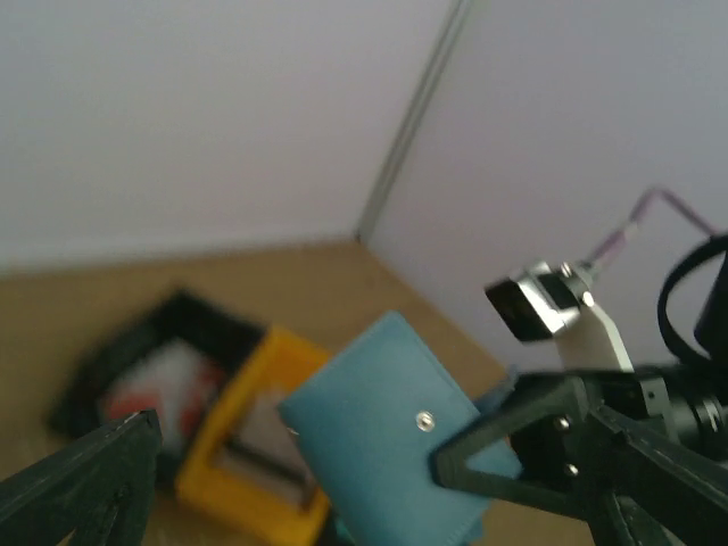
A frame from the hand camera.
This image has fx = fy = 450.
lens-to-red-and-white credit card at x=159, y=393 distance (cm): 44.6
dist the red-and-white credit card at x=159, y=393 to the card holder at x=387, y=444 (cm): 32.2
nearer item, the point at x=292, y=130 vs the point at x=452, y=494: point at x=452, y=494
the card holder at x=387, y=444 range from camera (cm): 20.9
lens-to-point at x=537, y=462 distance (cm): 22.8
the point at x=292, y=130 to the point at x=110, y=76 dist (cm): 27.6
more distant: the point at x=532, y=258 or the point at x=460, y=461: point at x=532, y=258
